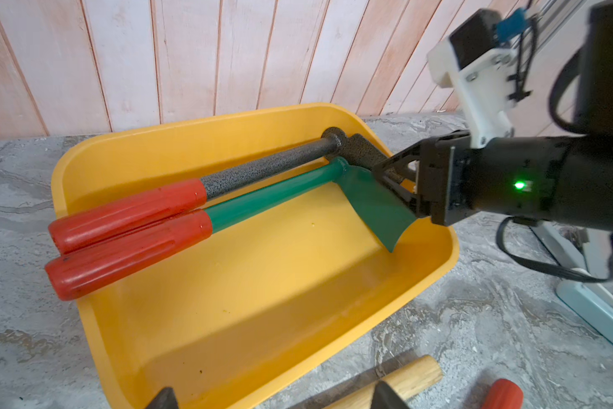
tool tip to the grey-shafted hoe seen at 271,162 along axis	24.1 cm
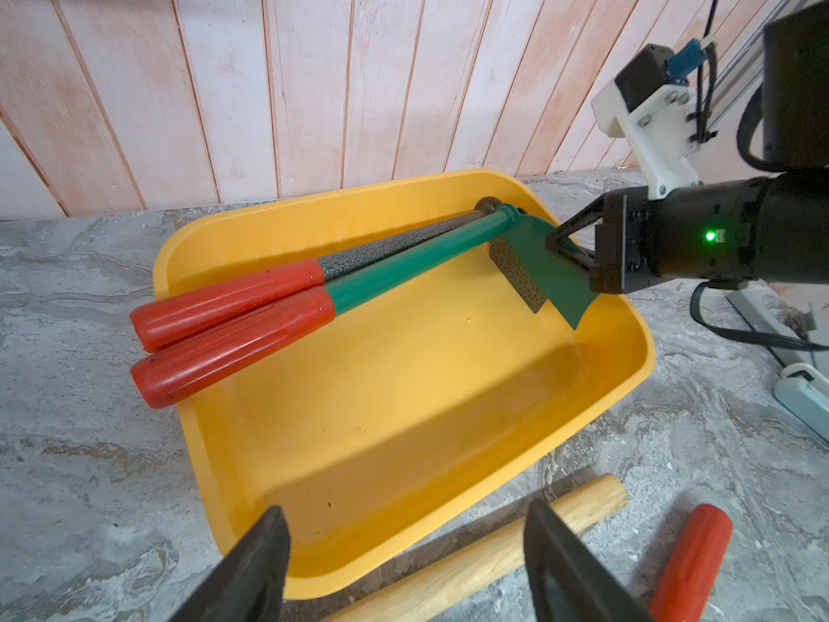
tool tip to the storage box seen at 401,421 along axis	15.4 cm
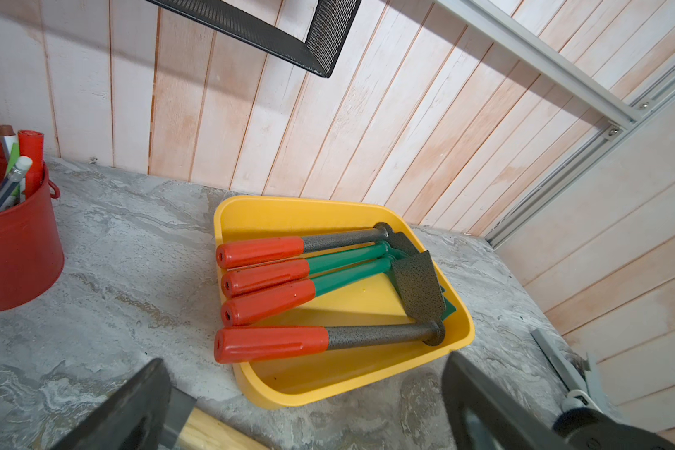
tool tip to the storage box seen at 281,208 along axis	30.4 cm
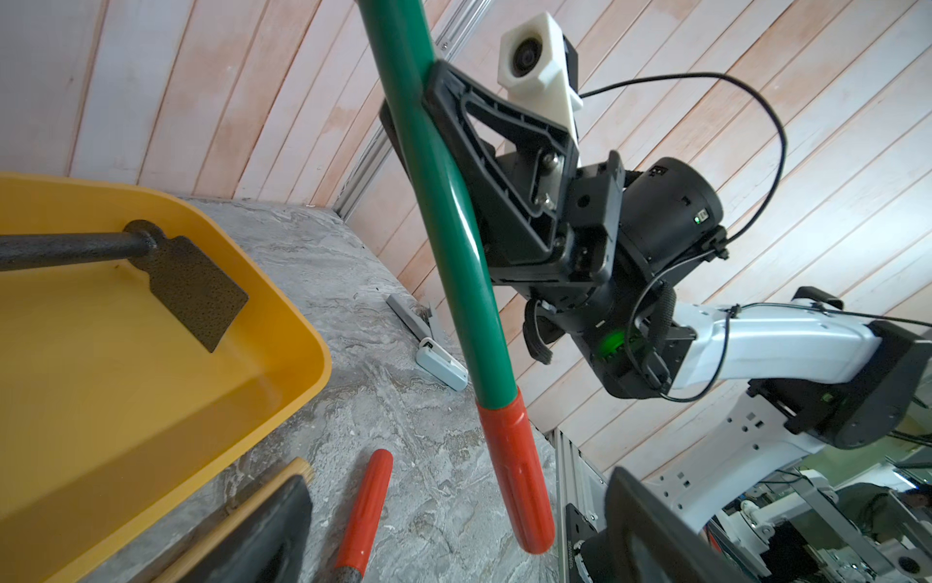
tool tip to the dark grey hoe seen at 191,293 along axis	21.4 cm
